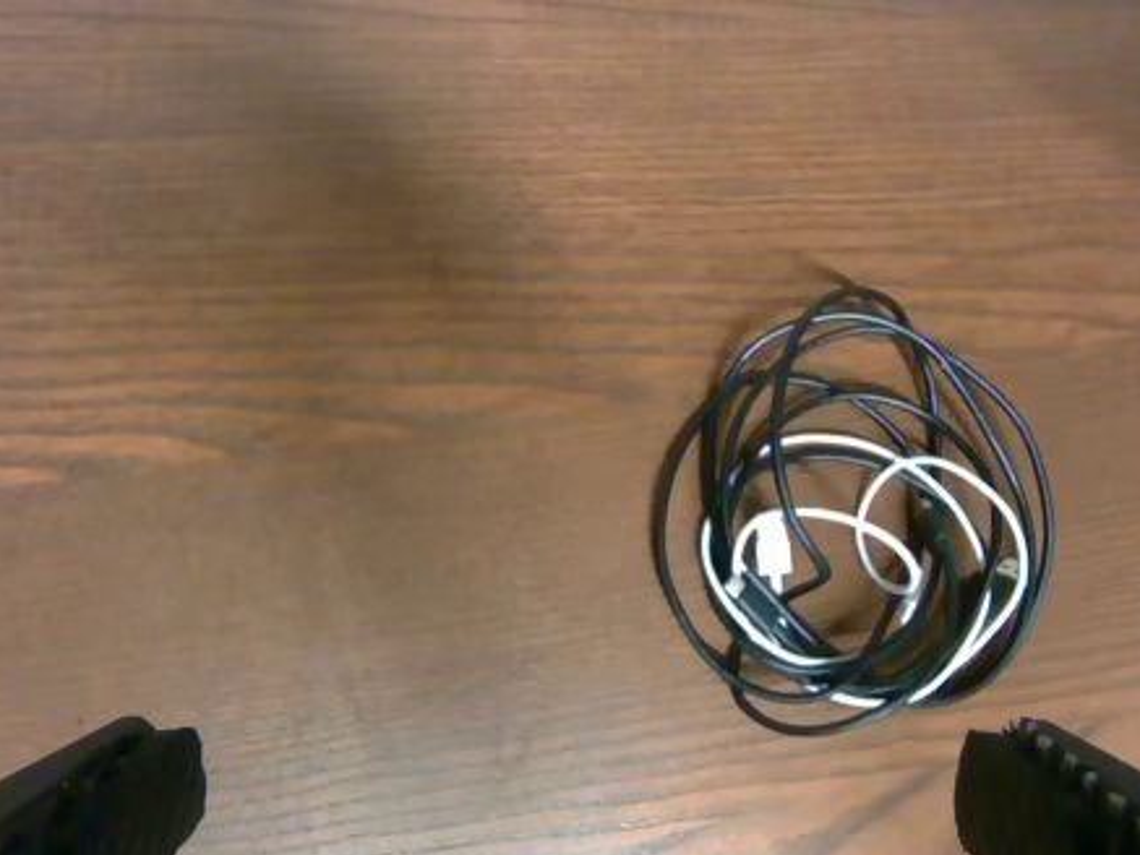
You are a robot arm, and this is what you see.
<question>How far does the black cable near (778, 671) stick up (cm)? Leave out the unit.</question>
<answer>3.0</answer>
